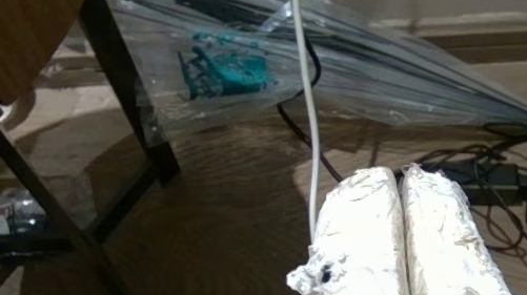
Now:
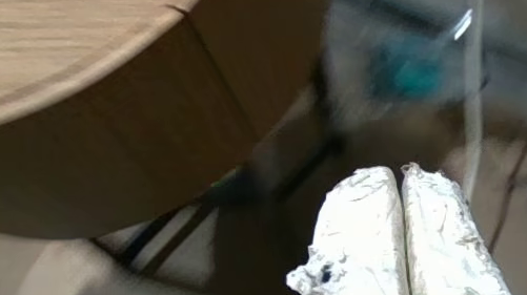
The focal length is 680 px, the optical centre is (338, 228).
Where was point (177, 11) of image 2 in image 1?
out of view
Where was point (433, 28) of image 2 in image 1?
[253, 20]
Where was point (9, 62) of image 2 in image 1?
out of view
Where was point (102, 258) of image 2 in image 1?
out of view
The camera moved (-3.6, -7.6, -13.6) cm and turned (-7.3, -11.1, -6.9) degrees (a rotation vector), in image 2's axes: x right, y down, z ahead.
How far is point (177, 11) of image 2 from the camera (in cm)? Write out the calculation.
Match in image 1: out of view, so can't triangulate
Depth by eye ≈ 36.3 cm
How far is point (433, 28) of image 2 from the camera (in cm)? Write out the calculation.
Match in image 1: (253, 20)
Lens distortion: small
Without the rotation = (253, 20) rotated by (7.3, 11.1, 6.9) degrees = (416, -80)
Shift in y = -80 − 28 = -108 px
Pixels from centre = -80 − 228 = -308 px
Depth = (focal length × move down − pixels from centre × move ahead) ÷ shift = (680 × (-7.6) − (-308) × (-13.6)) ÷ (-108) = (-5168 − 4188.8) ÷ (-108) = -9356.8 ÷ (-108) = 86.6 cm
